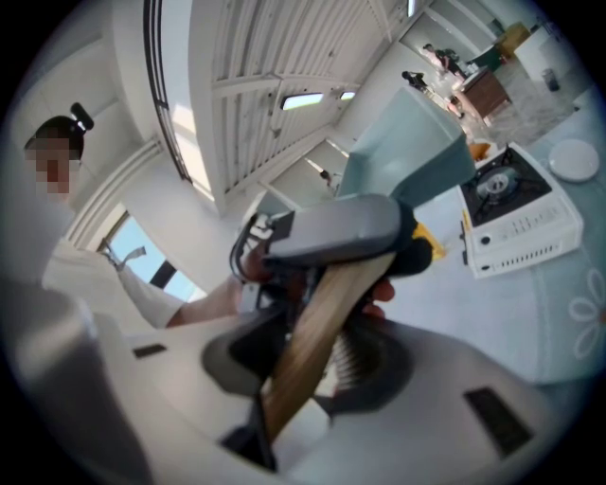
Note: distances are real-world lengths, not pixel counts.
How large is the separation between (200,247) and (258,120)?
236.4 cm

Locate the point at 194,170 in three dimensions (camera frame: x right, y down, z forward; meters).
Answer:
(-1.468, -0.891, 1.466)

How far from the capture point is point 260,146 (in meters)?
2.46

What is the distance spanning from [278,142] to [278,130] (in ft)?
4.20

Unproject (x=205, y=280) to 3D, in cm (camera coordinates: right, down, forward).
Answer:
(-175.2, 73.5, 210.8)

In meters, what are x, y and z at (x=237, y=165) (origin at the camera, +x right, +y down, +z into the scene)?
(-1.268, -1.323, 2.261)

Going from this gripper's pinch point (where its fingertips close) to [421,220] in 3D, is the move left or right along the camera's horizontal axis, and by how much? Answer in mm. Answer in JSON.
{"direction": "right", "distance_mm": 510}

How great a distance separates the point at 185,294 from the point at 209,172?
109.72 inches

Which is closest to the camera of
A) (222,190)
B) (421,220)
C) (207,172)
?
(421,220)

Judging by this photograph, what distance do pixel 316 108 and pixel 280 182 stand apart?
230.2 centimetres

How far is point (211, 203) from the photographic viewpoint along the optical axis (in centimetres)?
208.0

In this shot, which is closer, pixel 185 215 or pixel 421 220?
pixel 421 220

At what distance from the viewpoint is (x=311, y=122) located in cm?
348.4

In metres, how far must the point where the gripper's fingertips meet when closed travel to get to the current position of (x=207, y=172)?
1.96

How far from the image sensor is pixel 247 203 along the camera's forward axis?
277.9 cm

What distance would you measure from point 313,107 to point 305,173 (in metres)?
1.80

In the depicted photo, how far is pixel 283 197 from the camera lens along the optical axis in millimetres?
3104

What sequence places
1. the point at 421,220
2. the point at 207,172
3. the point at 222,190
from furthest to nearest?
the point at 222,190 > the point at 207,172 > the point at 421,220

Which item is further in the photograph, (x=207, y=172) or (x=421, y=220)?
(x=207, y=172)

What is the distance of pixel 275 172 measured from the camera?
3255mm

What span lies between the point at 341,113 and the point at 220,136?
517.9 centimetres

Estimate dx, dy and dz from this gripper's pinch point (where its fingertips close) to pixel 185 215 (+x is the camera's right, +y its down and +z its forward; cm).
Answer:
(-229.2, -48.4, 207.7)

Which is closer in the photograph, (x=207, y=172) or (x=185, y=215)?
(x=207, y=172)

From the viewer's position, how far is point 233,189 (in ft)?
8.55

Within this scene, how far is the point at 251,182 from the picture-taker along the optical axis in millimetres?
2841

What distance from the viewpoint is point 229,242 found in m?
2.44
